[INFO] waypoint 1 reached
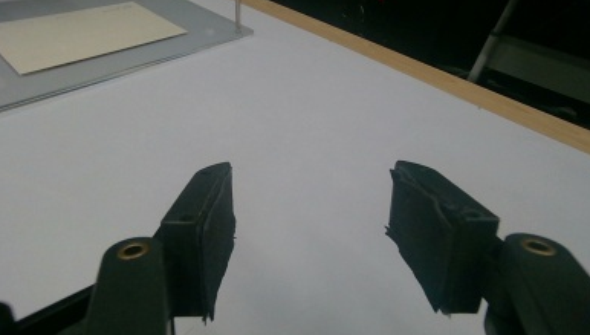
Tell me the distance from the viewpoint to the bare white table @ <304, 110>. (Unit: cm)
31.6 cm
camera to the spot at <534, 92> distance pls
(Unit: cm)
143.6 cm
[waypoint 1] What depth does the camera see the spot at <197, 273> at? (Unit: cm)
6.6 cm
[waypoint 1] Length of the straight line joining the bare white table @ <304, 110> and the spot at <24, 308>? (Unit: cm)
24.5 cm
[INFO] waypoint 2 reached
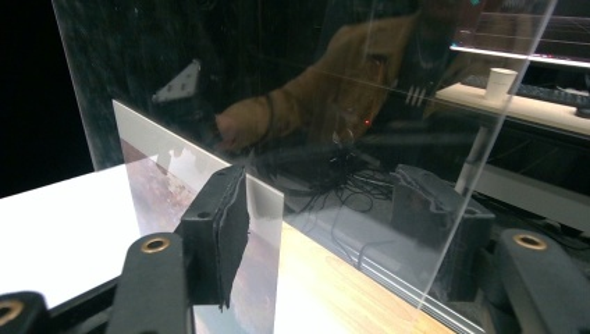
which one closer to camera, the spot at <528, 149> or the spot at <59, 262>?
the spot at <59, 262>
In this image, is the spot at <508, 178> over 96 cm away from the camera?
yep
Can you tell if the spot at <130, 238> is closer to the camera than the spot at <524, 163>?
yep
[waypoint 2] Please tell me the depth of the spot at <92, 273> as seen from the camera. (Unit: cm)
35.9 cm
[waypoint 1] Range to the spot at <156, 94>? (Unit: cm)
30.6 cm
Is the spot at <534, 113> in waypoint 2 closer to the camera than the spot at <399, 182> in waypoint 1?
nope
